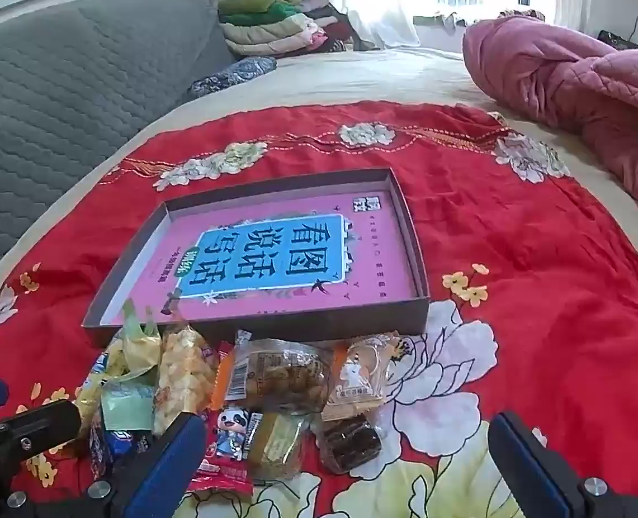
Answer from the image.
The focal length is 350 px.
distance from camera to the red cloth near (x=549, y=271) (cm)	28.3
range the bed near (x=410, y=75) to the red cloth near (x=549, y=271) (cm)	93.3
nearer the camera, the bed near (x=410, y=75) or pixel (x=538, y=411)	pixel (x=538, y=411)
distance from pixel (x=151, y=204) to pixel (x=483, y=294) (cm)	47.7
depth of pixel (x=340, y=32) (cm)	204.0
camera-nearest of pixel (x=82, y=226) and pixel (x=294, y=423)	pixel (x=294, y=423)
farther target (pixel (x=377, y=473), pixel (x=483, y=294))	pixel (x=483, y=294)
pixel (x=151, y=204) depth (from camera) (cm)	49.2
